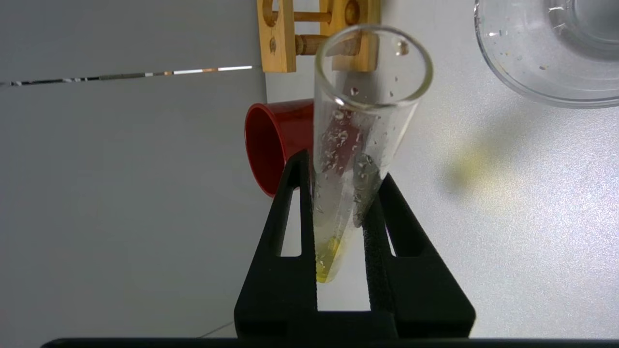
Depth to point column 442, row 286, please. Use meters. 0.072
Who's farther from the camera here, point column 423, row 269 or the container at pixel column 532, row 73? container at pixel column 532, row 73
In terms of depth, which comes first from the camera: point column 152, row 143 or point column 456, row 76? point column 456, row 76
Camera-to-point column 135, row 107 range in meters? 0.374
Pick the farther one: point column 539, row 130 or point column 145, row 172. point column 145, row 172
